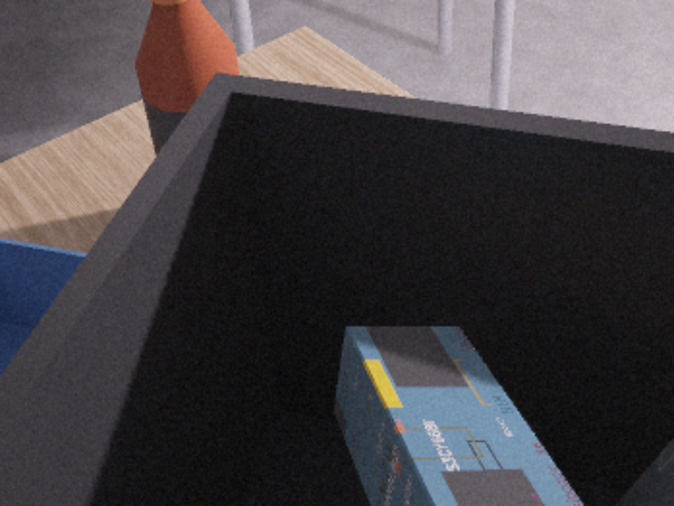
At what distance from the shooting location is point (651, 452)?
478 millimetres

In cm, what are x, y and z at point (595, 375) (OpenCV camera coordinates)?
(11.7, 5.5, 45.3)

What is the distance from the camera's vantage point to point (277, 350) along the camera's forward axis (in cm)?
51.7

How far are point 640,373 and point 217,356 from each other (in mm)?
188

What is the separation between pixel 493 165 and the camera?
1.272ft

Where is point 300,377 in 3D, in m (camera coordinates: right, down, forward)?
(-0.020, 0.066, 0.528)

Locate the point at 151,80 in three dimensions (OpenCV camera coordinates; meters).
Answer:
(-0.109, -0.102, 0.568)

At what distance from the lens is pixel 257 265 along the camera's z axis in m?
0.474

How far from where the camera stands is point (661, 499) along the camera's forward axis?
30.7cm

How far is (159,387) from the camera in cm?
38.8

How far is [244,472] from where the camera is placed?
511 millimetres

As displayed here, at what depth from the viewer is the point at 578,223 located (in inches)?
15.54

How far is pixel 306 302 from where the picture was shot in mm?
482
